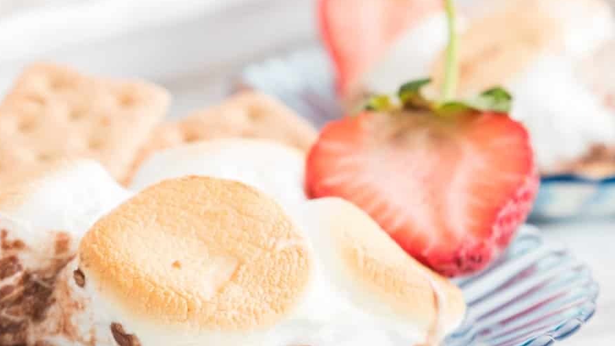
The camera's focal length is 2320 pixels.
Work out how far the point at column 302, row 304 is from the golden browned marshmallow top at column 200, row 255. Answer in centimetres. 2 cm
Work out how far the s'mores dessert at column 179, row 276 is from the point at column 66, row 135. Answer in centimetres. 8 cm
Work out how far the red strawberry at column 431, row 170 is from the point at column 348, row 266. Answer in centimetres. 5 cm
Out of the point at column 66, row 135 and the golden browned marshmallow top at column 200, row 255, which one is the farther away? the point at column 66, row 135
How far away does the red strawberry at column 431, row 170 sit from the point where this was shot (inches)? 17 in
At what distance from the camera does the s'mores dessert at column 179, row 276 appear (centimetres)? 38 cm
